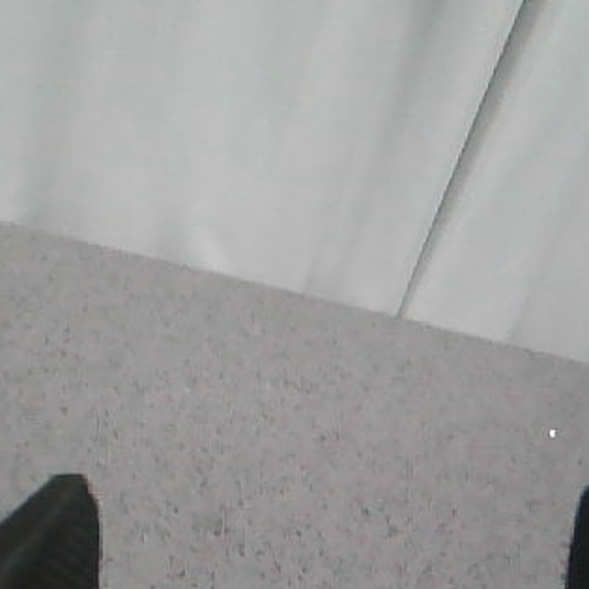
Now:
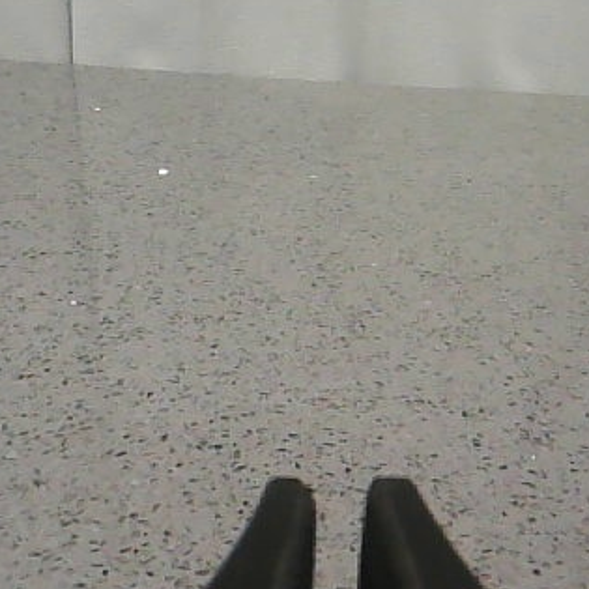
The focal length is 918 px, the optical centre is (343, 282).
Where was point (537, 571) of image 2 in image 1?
out of view
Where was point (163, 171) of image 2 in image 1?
out of view
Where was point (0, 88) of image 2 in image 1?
out of view
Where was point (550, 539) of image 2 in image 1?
out of view
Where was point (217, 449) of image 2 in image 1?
out of view
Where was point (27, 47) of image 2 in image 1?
out of view
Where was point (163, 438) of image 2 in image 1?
out of view
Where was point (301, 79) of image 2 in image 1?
out of view
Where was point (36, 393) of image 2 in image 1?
out of view
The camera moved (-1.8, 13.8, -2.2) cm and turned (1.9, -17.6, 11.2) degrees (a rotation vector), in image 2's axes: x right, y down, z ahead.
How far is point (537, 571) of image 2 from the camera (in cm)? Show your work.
In image 1: out of view, so can't triangulate
Depth ≈ 21.9 cm
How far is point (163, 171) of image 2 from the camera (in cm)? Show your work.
In image 1: out of view, so can't triangulate
Depth ≈ 44.2 cm
